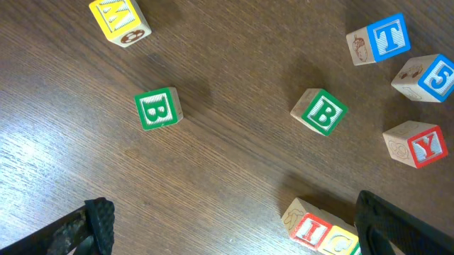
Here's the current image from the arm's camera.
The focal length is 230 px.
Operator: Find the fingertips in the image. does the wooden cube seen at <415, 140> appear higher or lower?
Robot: higher
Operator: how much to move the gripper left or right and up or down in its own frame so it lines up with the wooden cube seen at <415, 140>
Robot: right 6.5 inches, down 1.0 inches
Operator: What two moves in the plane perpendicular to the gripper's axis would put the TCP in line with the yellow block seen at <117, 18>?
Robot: left 3.3 inches, up 2.8 inches
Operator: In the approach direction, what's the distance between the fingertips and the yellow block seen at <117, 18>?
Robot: around 4.8 inches
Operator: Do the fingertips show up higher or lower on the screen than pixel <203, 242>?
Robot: higher
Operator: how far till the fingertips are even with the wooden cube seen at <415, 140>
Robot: around 4.1 inches
